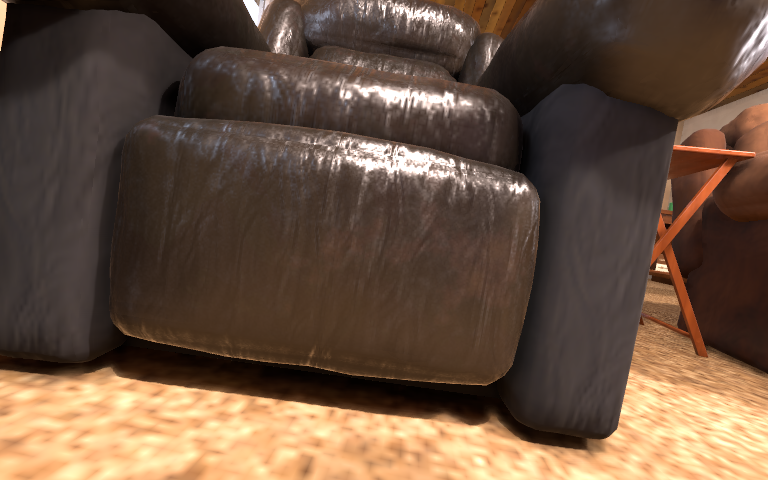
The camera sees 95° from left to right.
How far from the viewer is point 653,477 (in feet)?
1.464

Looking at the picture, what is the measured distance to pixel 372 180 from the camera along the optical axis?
1.412 ft

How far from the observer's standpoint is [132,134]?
1.438 ft

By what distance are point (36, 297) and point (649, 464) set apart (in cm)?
82.6

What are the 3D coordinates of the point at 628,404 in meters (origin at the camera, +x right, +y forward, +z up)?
(0.459, 0.658, -0.309)

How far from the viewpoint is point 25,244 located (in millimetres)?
432

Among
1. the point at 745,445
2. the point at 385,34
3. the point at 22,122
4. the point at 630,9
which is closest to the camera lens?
the point at 630,9

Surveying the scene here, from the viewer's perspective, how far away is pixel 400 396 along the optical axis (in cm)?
55.4

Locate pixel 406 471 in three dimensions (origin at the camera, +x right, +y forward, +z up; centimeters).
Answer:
(2.5, 38.8, -25.6)

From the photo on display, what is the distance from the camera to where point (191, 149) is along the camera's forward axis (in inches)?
16.90

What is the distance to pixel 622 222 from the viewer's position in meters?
0.446

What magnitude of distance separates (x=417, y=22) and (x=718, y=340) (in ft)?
4.824

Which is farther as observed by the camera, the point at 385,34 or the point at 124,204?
the point at 385,34

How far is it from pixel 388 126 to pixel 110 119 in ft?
1.167

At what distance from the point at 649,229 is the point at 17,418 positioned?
0.766 metres

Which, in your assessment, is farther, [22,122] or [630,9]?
[22,122]

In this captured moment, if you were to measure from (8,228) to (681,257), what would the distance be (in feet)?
6.343

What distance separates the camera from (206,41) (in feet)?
1.871

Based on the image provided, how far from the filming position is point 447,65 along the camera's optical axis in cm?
125.0

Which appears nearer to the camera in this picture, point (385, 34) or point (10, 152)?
point (10, 152)

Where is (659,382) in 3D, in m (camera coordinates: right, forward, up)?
(0.634, 0.806, -0.328)

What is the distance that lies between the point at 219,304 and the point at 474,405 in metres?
0.415

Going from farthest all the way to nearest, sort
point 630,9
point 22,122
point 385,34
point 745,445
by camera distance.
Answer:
point 385,34
point 745,445
point 22,122
point 630,9
